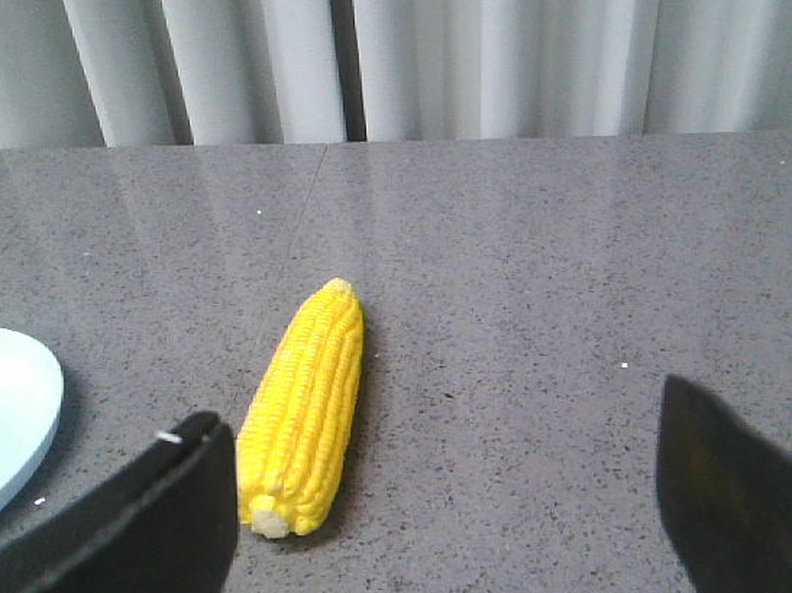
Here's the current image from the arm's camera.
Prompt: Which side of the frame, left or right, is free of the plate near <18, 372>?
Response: right

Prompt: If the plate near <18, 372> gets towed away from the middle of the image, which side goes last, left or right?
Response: right

